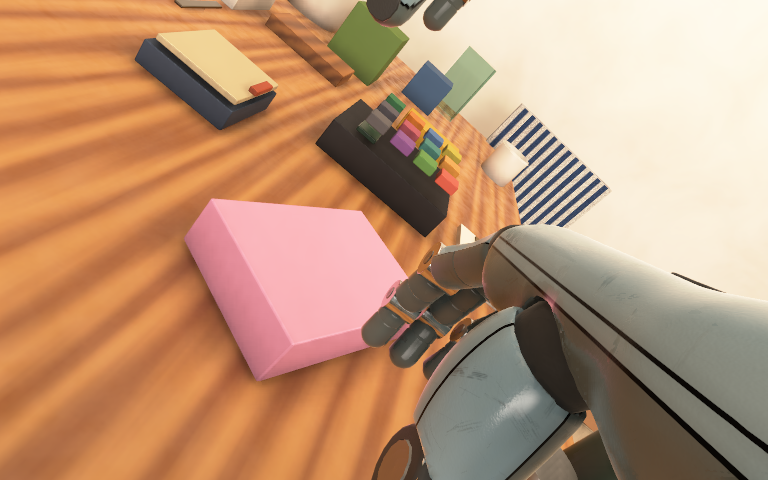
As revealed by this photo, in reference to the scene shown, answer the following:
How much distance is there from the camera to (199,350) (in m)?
0.344

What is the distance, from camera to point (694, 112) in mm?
1850

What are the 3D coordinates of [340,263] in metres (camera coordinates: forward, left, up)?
(0.447, 0.040, -0.022)

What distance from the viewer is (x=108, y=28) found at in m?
0.558

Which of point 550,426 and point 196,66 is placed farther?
point 196,66

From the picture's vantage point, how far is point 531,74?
6.207 ft

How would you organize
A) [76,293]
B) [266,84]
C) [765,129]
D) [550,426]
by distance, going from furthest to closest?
1. [765,129]
2. [266,84]
3. [76,293]
4. [550,426]

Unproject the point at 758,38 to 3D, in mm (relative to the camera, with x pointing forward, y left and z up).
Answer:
(1717, -1320, 710)

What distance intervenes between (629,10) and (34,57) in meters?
1.892

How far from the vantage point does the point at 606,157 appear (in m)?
1.974

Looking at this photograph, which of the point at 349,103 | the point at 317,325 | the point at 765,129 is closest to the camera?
the point at 317,325

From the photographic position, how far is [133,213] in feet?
1.282

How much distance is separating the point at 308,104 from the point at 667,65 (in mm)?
1589

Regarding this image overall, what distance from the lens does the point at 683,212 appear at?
2.013 m

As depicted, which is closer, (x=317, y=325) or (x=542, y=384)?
(x=542, y=384)

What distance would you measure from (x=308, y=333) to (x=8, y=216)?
0.690 feet

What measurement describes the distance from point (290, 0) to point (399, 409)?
1.090 m

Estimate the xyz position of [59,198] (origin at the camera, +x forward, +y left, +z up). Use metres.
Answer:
(0.353, 0.235, 0.030)

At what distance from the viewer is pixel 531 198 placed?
1746mm

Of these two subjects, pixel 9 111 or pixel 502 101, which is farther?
pixel 502 101

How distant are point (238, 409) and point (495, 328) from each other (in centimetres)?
27.4

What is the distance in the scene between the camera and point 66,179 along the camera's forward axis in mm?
369

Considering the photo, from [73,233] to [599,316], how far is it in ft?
1.184
